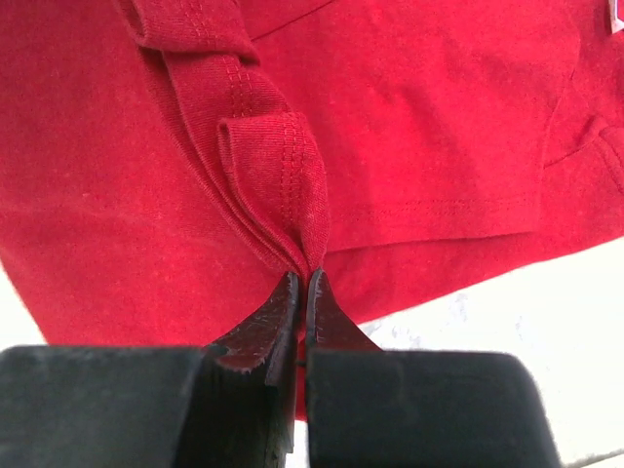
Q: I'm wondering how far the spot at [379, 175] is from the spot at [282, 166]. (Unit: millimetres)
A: 93mm
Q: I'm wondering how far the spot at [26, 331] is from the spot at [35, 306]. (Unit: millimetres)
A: 32mm
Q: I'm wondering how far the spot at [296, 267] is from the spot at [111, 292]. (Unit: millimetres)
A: 122mm
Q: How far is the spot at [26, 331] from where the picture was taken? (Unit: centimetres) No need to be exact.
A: 22cm
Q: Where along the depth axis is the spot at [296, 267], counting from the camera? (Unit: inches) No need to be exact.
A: 6in
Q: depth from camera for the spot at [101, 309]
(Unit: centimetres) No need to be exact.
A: 21cm
